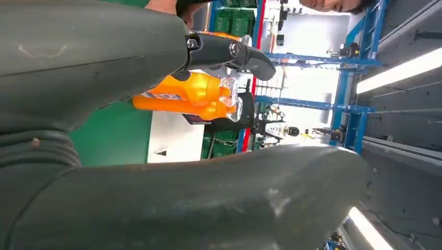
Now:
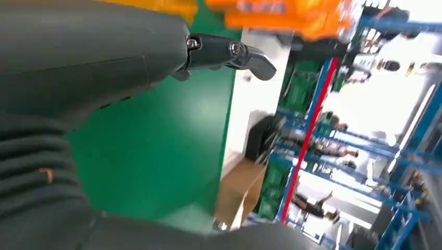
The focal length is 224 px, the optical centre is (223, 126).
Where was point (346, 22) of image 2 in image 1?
[233, 107]
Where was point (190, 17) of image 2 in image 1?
hidden
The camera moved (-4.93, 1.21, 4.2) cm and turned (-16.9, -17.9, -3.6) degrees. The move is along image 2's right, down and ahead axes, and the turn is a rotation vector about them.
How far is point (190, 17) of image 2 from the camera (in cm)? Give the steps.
Same point in image 1: hidden, so can't triangulate
Estimated depth ≈ 43.8 cm
